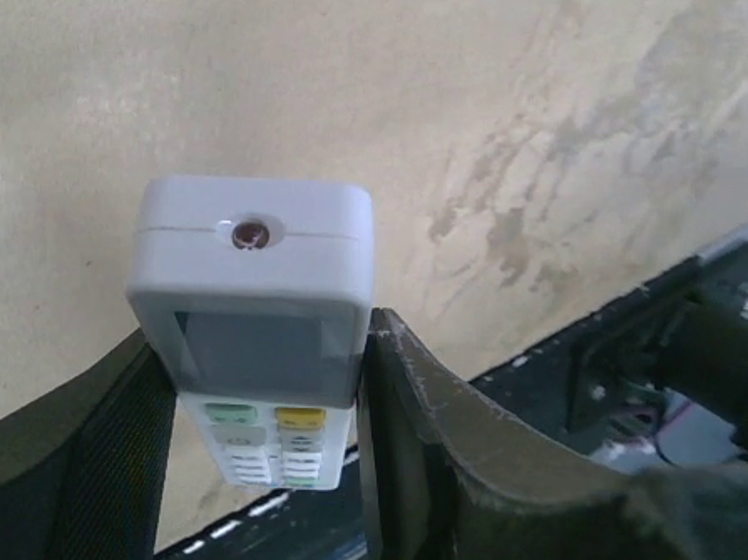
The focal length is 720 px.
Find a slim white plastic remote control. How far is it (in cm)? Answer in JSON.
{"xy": [253, 261], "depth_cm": 9.9}
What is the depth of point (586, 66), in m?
0.326
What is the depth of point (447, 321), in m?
0.341
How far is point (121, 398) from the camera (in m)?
0.096
